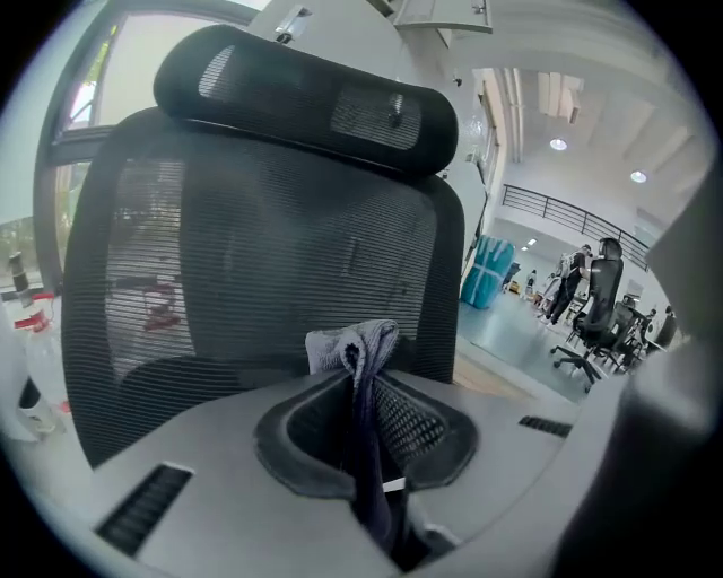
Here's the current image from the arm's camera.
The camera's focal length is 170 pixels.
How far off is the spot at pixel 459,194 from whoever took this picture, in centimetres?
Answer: 73 centimetres
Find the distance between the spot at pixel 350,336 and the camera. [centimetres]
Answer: 10 centimetres
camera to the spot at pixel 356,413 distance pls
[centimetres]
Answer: 10 centimetres
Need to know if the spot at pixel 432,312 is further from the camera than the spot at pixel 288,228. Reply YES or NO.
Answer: YES
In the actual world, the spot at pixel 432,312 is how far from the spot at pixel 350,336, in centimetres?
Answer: 16 centimetres
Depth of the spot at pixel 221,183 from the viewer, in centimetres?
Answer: 14 centimetres
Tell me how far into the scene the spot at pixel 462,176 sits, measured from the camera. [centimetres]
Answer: 71 centimetres
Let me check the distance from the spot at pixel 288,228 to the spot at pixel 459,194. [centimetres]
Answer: 90 centimetres
